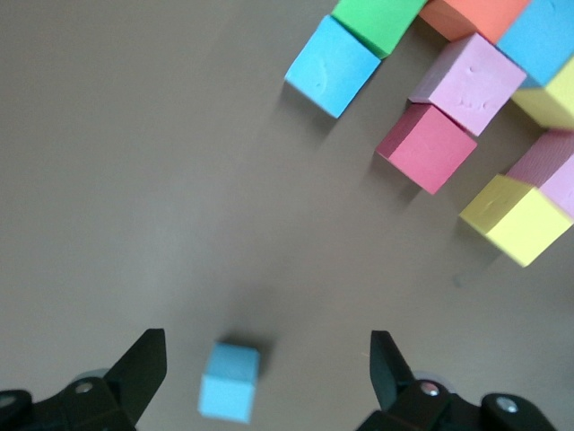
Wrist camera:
- Suppose the robot spins its wrist half a turn around the camera's viewing axis. Would the stray light blue cube located at (230, 376) then appear left or right of the green cube located at (378, 22)?
a) right b) left
- a
- To close the gap between the stray light blue cube located at (230, 376) and the light blue block located at (334, 65) by moving only the stray light blue cube located at (230, 376), which way should the arm slide it in the image, left or right?
a) left b) right
- b
- After rotating the image 180 degrees, would the stray light blue cube located at (230, 376) be shown higher than the light blue block located at (334, 65)?
a) no b) yes
- b
